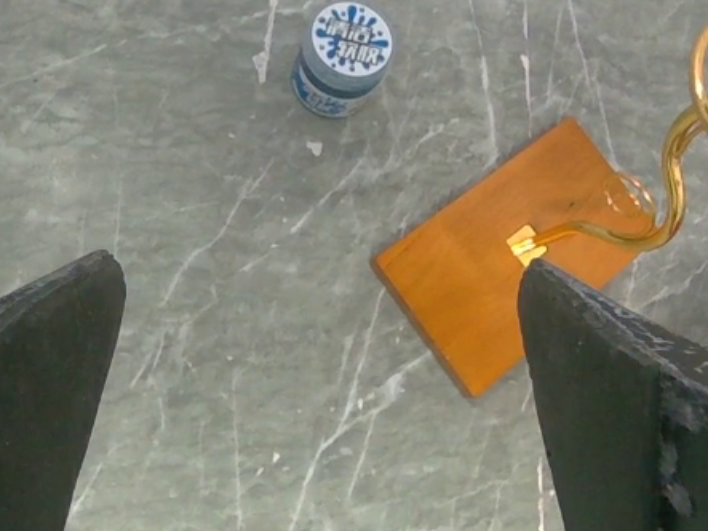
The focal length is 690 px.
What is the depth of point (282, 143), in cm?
52.1
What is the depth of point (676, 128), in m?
0.346
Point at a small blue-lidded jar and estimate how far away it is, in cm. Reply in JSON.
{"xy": [341, 64], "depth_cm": 47.4}
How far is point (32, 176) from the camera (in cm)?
47.2
